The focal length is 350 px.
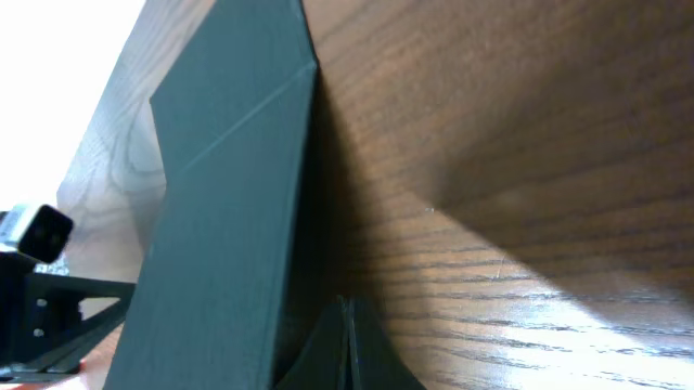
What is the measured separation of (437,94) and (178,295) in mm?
163

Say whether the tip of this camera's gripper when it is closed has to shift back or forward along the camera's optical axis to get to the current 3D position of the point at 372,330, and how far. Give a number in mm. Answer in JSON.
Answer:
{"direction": "back", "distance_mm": 21}

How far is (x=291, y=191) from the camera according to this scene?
132 mm

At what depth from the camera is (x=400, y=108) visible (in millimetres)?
127

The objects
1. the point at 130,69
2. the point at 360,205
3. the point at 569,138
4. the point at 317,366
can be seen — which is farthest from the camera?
the point at 130,69

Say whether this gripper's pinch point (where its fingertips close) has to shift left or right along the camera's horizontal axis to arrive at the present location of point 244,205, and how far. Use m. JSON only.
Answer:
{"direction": "left", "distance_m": 0.044}

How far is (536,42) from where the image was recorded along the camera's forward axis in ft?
0.311

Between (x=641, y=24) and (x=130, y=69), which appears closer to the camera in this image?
(x=641, y=24)

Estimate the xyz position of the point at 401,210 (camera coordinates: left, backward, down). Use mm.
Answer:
(-22, -133, 7)

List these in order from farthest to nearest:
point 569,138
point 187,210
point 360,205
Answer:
point 187,210, point 360,205, point 569,138

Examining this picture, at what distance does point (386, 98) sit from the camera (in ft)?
0.430

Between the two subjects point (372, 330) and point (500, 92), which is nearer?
point (372, 330)

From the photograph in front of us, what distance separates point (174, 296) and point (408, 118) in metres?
0.155

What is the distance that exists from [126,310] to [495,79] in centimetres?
29.3

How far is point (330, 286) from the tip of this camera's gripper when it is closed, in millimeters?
72

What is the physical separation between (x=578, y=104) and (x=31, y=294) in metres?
0.343

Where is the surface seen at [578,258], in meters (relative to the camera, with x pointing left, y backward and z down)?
(-0.063, -0.094, 0.017)

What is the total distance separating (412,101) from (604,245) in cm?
7.1

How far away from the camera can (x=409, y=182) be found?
0.422ft

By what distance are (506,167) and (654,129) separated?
3.4cm

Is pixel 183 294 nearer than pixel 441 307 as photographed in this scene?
No

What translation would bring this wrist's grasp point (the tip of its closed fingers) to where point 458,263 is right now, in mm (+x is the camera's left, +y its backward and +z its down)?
(-39, -24, -11)

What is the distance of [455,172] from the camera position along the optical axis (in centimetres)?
11.6

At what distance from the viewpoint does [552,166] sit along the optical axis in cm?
9.6

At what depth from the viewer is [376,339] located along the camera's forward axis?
71mm

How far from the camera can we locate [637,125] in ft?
0.270

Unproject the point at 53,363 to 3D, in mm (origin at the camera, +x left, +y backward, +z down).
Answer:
(207, -249, 122)
